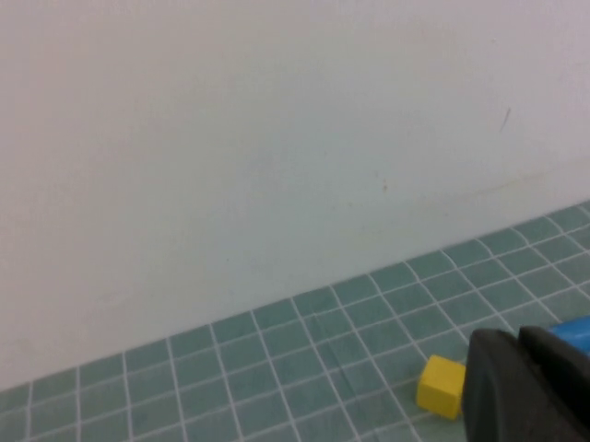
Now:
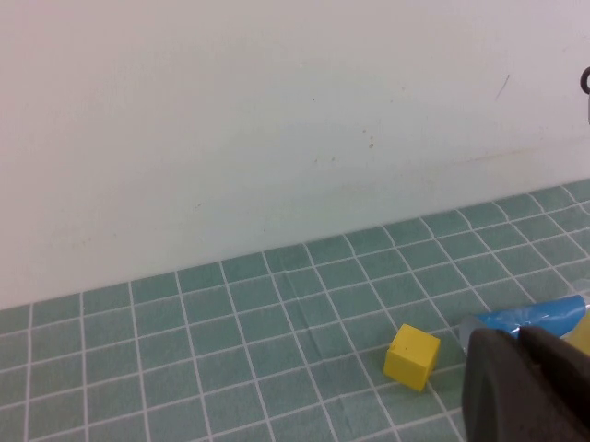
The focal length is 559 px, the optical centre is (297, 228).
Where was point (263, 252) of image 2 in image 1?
[291, 298]
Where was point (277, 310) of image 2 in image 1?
[309, 353]
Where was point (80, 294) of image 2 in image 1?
[123, 353]
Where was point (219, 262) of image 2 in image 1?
[251, 311]
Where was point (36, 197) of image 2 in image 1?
[77, 265]
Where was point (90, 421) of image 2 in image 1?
out of view
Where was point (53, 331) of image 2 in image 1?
[99, 390]
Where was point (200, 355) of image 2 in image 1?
[238, 402]
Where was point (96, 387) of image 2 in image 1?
[142, 439]
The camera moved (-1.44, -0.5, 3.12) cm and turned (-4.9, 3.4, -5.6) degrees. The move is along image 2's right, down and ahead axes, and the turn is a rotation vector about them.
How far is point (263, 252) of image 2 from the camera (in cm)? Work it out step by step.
Match in image 1: (291, 298)
Lens distortion: small
Without the rotation = (291, 298) rotated by (4.9, -3.4, 5.6) degrees = (254, 247)
Parallax in x = 254 - 263 = -9 px, too small to triangulate
Depth by eye ≈ 68.9 cm
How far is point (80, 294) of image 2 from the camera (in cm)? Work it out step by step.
Match in image 1: (123, 353)
Lens distortion: small
Without the rotation = (123, 353) rotated by (4.9, -3.4, 5.6) degrees = (79, 287)
Parallax in y = 287 - 294 = -7 px, too small to triangulate
Depth by eye ≈ 63.7 cm
